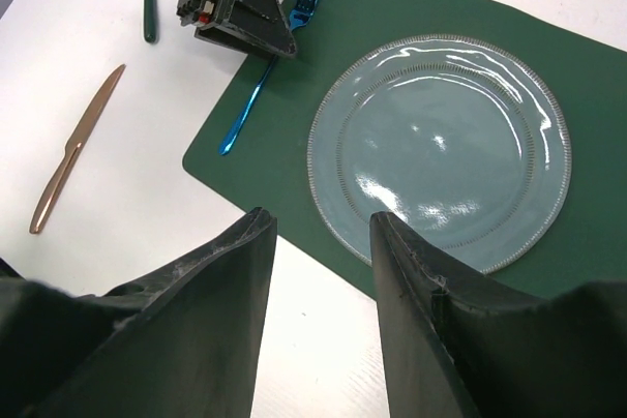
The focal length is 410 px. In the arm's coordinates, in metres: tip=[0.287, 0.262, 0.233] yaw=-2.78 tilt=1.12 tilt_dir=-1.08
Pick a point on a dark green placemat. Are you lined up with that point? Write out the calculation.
Dark green placemat: at (603, 236)
Where the gripper would land if lowered vertically: (386, 246)
Offset right in the picture ≈ 0.176 m
Offset up in the picture ≈ 0.006 m
Picture right, in the arm's axes = (cos(yaw), sin(yaw)) = (cos(-2.78), sin(-2.78)) = (-0.935, -0.354)
Picture up, in the arm's axes = (-sin(yaw), cos(yaw)) = (0.354, -0.935)
Move = offset right × picture right + offset up × picture up = 0.176 × (-0.935, -0.354) + 0.006 × (0.354, -0.935) = (-0.162, -0.068) m
Goal = tip + move = (0.287, 0.262) + (-0.162, -0.068) = (0.125, 0.194) m
Length of the move = √((-0.162)² + (-0.068)²) = 0.176 m
Lined up (within 0.02 m)? 0.176 ≥ 0.02, so no
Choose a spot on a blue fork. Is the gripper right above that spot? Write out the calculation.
Blue fork: at (302, 13)
Where the gripper would land if lowered vertically: (386, 246)
Offset right in the picture ≈ -0.084 m
Offset up in the picture ≈ 0.245 m
Picture right, in the arm's axes = (cos(yaw), sin(yaw)) = (cos(-2.78), sin(-2.78)) = (-0.935, -0.354)
Picture up, in the arm's axes = (-sin(yaw), cos(yaw)) = (0.354, -0.935)
Move = offset right × picture right + offset up × picture up = -0.084 × (-0.935, -0.354) + 0.245 × (0.354, -0.935) = (0.165, -0.199) m
Goal = tip + move = (0.287, 0.262) + (0.165, -0.199) = (0.452, 0.063) m
Length of the move = √(0.165² + (-0.199)²) = 0.259 m
Lined up (within 0.02 m)? 0.259 ≥ 0.02, so no
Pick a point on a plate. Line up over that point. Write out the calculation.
Plate: at (440, 132)
Where the gripper would land if lowered vertically: (386, 246)
Offset right in the picture ≈ 0.052 m
Offset up in the picture ≈ 0.100 m
Picture right, in the arm's axes = (cos(yaw), sin(yaw)) = (cos(-2.78), sin(-2.78)) = (-0.935, -0.354)
Picture up, in the arm's axes = (-sin(yaw), cos(yaw)) = (0.354, -0.935)
Move = offset right × picture right + offset up × picture up = 0.052 × (-0.935, -0.354) + 0.100 × (0.354, -0.935) = (-0.013, -0.112) m
Goal = tip + move = (0.287, 0.262) + (-0.013, -0.112) = (0.274, 0.150) m
Length of the move = √((-0.013)² + (-0.112)²) = 0.113 m
Lined up before the move (within 0.02 m)? 0.113 ≥ 0.02, so no
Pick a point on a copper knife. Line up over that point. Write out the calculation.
Copper knife: at (84, 128)
Where the gripper would land if lowered vertically: (386, 246)
Offset right in the picture ≈ -0.352 m
Offset up in the picture ≈ 0.135 m
Picture right, in the arm's axes = (cos(yaw), sin(yaw)) = (cos(-2.78), sin(-2.78)) = (-0.935, -0.354)
Picture up, in the arm's axes = (-sin(yaw), cos(yaw)) = (0.354, -0.935)
Move = offset right × picture right + offset up × picture up = -0.352 × (-0.935, -0.354) + 0.135 × (0.354, -0.935) = (0.377, -0.002) m
Goal = tip + move = (0.287, 0.262) + (0.377, -0.002) = (0.664, 0.260) m
Length of the move = √(0.377² + (-0.002)²) = 0.377 m
Lined up before the move (within 0.02 m)? 0.377 ≥ 0.02, so no
